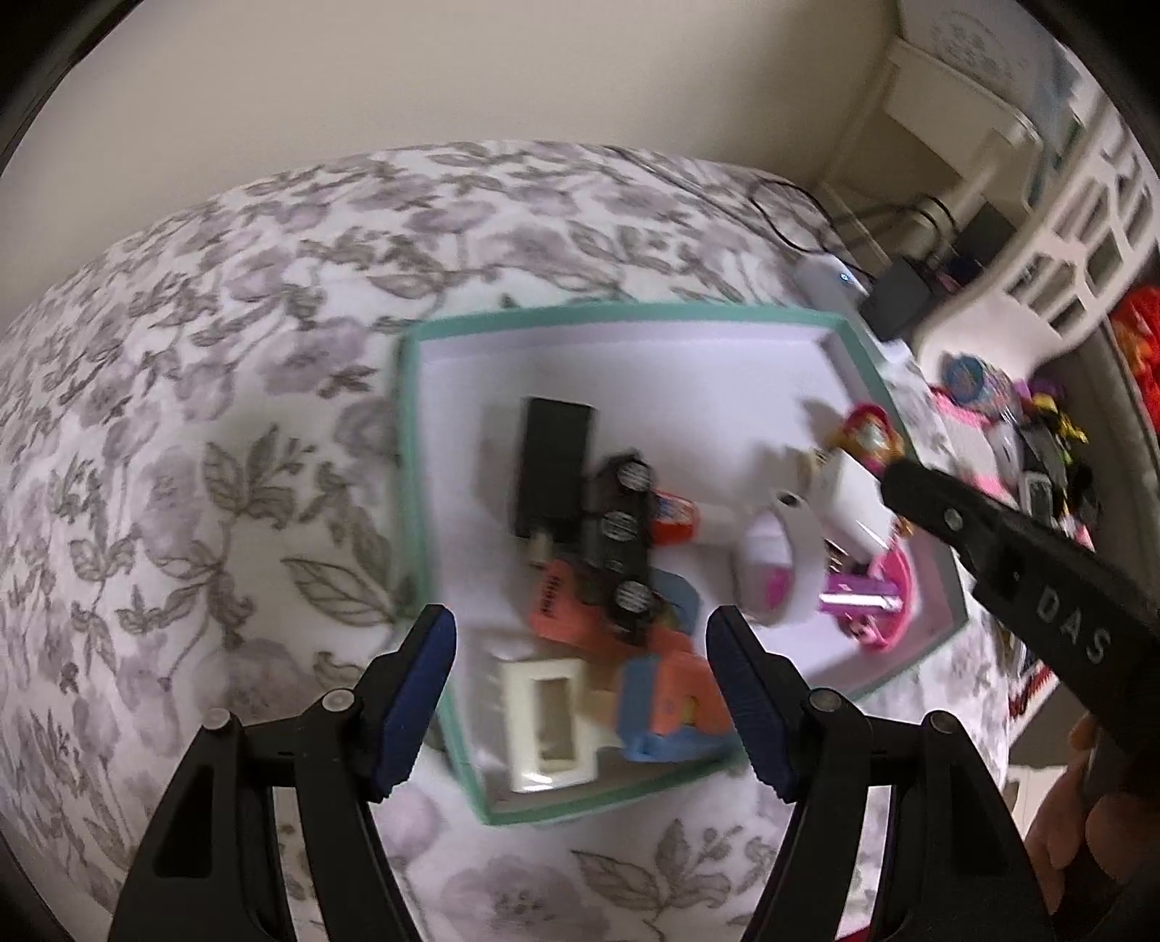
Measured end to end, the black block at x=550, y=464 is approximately 54 millimeters.
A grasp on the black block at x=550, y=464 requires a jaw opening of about 27 millimeters.
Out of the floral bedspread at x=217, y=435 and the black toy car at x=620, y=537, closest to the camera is the black toy car.
